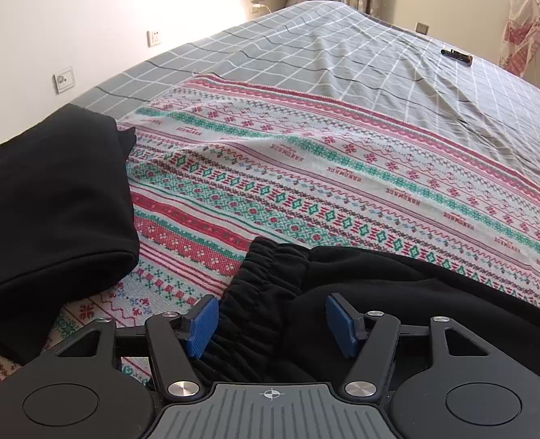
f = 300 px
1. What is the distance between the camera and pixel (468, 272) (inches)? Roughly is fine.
Roughly 9 inches.
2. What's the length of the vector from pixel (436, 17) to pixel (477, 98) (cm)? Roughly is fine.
They're about 164 centimeters apart.
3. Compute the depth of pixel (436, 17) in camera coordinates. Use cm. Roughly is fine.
152 centimeters.
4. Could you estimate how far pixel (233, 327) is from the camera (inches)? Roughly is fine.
Depth: 6 inches.
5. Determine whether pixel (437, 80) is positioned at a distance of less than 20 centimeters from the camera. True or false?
false
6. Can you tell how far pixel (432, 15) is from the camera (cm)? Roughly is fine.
Its depth is about 153 centimeters.
